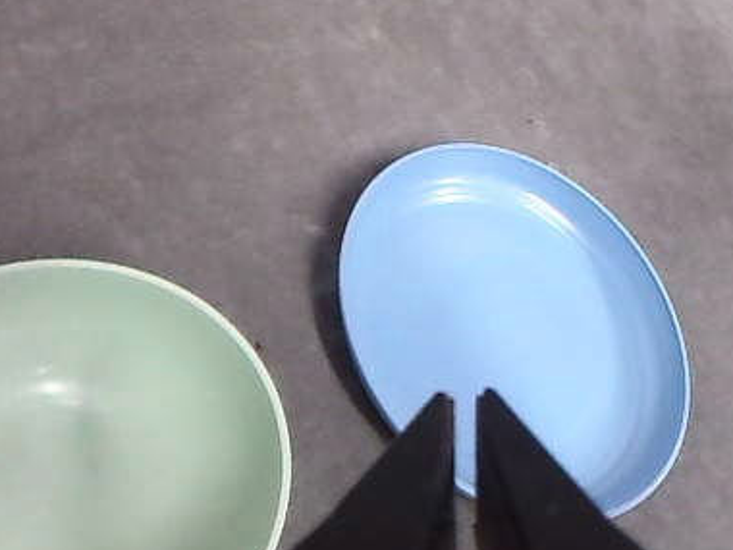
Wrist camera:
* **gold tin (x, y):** Not in view.
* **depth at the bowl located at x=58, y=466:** 33 cm.
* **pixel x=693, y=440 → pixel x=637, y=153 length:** 20 cm.
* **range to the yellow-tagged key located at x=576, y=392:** Can't see any yellow-tagged key.
